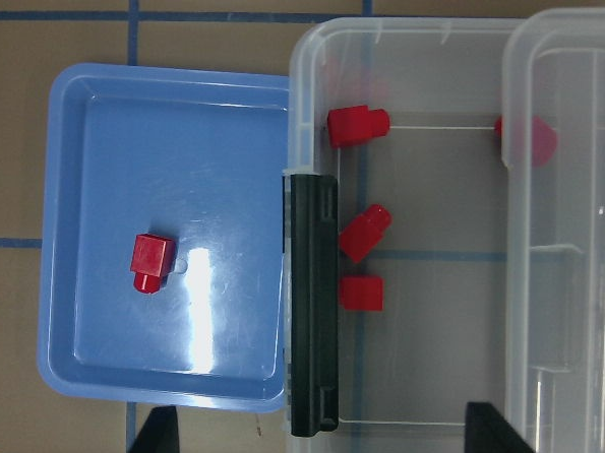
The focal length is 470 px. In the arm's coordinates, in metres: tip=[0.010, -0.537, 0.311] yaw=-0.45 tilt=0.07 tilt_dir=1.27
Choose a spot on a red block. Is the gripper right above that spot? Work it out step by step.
Red block: at (359, 292)
Where the gripper would land: (307, 337)
Offset right in the image ~ 0.052 m
Offset up in the image ~ 0.003 m
Image right, in the arm's axes = (cos(yaw), sin(yaw)) = (cos(-0.45), sin(-0.45)) = (0.900, -0.435)
Image up, in the arm's axes = (-sin(yaw), cos(yaw)) = (0.435, 0.900)
Move = offset right * image right + offset up * image up = 0.052 * (0.900, -0.435) + 0.003 * (0.435, 0.900) = (0.048, -0.020) m
New position = tip + move = (0.010, -0.537) + (0.048, -0.020) = (0.058, -0.557) m
Distance to move = sqrt(0.048**2 + (-0.020)**2) = 0.052 m
Lined up (within 0.02 m)? 0.052 >= 0.02, so no
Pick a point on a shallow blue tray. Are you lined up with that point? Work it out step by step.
Shallow blue tray: at (172, 152)
Where the gripper would land: (307, 337)
Offset right in the image ~ -0.121 m
Offset up in the image ~ 0.136 m
Image right, in the arm's axes = (cos(yaw), sin(yaw)) = (cos(-0.45), sin(-0.45)) = (0.900, -0.435)
Image up, in the arm's axes = (-sin(yaw), cos(yaw)) = (0.435, 0.900)
Move = offset right * image right + offset up * image up = -0.121 * (0.900, -0.435) + 0.136 * (0.435, 0.900) = (-0.050, 0.175) m
New position = tip + move = (0.010, -0.537) + (-0.050, 0.175) = (-0.040, -0.362) m
Distance to move = sqrt((-0.050)**2 + 0.175**2) = 0.182 m
Lined up (within 0.02 m)? 0.182 >= 0.02, so no
